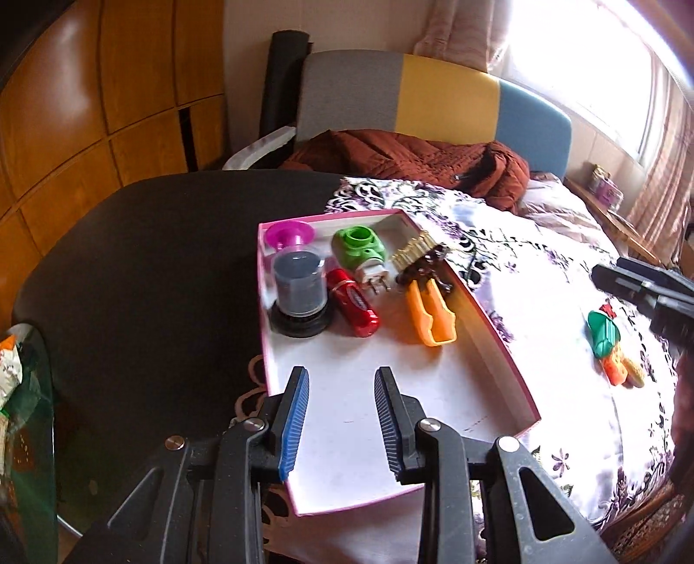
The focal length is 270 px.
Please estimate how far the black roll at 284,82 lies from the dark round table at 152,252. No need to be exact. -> Approx. 0.96 m
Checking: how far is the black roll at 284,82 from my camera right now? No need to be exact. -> Approx. 0.80 m
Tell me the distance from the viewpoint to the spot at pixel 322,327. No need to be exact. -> Approx. 0.23 m
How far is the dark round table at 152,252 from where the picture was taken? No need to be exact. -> Approx. 0.32 m
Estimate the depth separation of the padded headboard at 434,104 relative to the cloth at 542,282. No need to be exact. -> Approx. 0.41 m
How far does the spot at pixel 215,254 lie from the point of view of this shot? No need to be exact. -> Approx. 0.31 m
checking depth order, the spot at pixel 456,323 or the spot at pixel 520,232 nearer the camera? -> The spot at pixel 456,323
